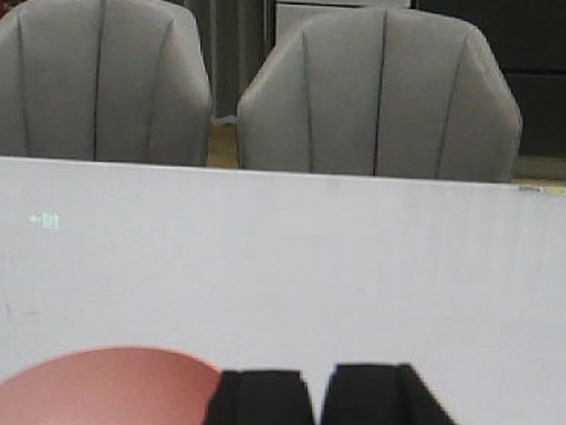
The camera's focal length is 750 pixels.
The camera is separated from point (68, 248) by 2.3 ft.
Along the camera's viewing axis, point (124, 286) is 2.1 ft out.
Checking point (320, 320) against point (107, 145), the one with less depth is point (320, 320).
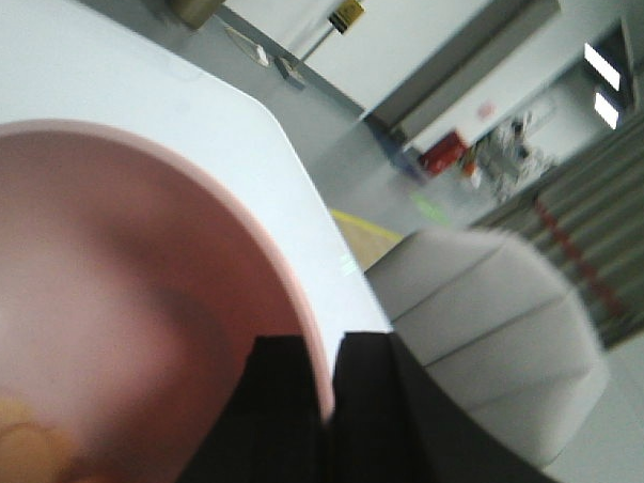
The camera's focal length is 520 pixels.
The camera is separated from point (262, 208) by 2.0 ft.
Along the camera's viewing axis, point (297, 187) is 2.5 ft out.
Checking point (26, 238) against point (519, 248), the one with less depth is point (26, 238).
